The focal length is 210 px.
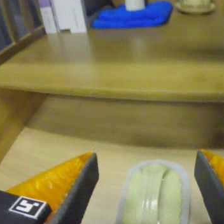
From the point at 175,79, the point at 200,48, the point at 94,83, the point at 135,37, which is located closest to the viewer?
the point at 175,79

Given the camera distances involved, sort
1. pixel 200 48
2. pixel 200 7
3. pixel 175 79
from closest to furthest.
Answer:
pixel 175 79 → pixel 200 48 → pixel 200 7

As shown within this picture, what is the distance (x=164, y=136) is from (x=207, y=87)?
0.444 ft

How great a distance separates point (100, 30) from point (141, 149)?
0.251 m

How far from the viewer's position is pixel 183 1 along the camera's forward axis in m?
0.337

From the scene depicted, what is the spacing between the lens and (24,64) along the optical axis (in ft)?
0.935

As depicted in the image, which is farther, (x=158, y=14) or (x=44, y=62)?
(x=158, y=14)

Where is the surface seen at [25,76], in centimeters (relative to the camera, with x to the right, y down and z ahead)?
(-11.8, -4.8, 25.4)

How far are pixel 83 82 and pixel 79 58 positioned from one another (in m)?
0.070

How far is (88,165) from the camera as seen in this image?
0.448ft

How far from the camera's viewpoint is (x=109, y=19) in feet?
1.129

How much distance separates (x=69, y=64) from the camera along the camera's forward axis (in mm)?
257

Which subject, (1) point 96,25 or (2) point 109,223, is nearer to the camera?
(2) point 109,223

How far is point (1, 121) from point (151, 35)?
293 millimetres

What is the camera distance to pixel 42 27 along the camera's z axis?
383 mm

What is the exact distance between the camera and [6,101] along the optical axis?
31.1cm

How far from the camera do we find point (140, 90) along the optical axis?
0.617ft

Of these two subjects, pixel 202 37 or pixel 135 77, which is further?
pixel 202 37

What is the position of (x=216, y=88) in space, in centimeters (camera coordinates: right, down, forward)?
(9.4, -2.3, 16.8)

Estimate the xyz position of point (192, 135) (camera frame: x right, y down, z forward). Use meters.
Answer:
(0.112, 0.041, 0.277)

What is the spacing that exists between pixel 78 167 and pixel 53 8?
1.156ft

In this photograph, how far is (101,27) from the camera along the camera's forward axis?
0.351m

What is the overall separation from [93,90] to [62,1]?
25.0cm
